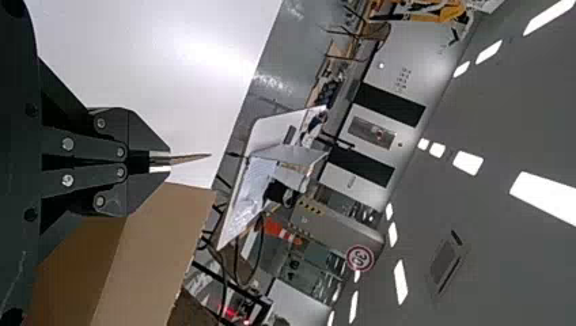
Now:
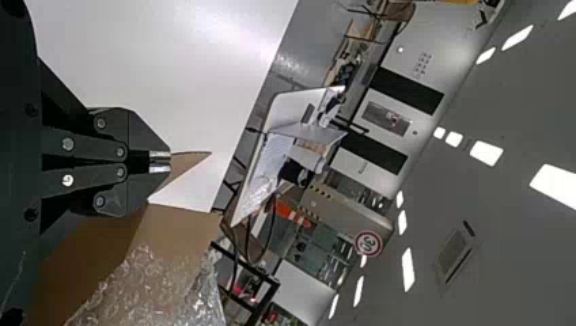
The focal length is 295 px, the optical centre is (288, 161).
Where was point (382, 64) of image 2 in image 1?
[364, 80]
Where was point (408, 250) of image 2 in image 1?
[400, 262]
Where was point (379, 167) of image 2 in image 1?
[368, 181]
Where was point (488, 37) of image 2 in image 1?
[461, 53]
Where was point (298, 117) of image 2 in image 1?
[280, 139]
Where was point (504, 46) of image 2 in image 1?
[478, 60]
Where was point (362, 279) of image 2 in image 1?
[356, 294]
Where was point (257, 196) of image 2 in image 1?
[242, 218]
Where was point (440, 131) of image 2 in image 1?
[424, 142]
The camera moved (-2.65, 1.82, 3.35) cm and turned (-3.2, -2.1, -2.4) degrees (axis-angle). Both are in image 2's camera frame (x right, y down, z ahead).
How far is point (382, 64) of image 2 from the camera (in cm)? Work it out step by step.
In image 1: (364, 80)
Lens distortion: small
With the camera's turn undone = (364, 80) rotated by (3.2, 2.1, 2.4) degrees = (381, 65)
Disparity in x = 381 - 382 = -1 px, too small to triangulate
Depth ~ 939.7 cm
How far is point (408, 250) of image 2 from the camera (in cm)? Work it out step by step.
In image 1: (400, 262)
Lens distortion: small
With the camera's turn undone = (400, 262) rotated by (3.2, 2.1, 2.4) degrees = (406, 250)
Disparity in x = 406 - 408 = -2 px, too small to triangulate
Depth ~ 585.0 cm
